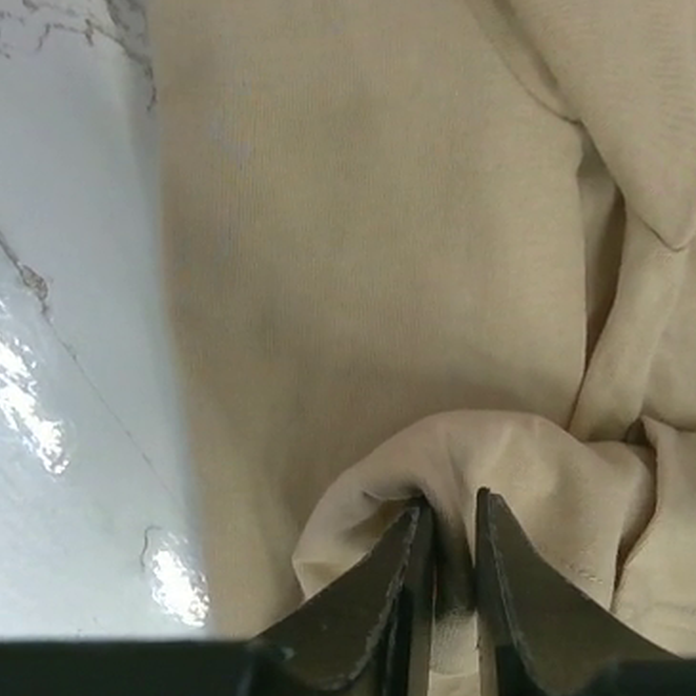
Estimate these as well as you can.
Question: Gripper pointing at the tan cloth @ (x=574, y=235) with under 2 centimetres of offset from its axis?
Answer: Nope.

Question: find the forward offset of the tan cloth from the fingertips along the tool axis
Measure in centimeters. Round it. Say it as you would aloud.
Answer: Six centimetres.

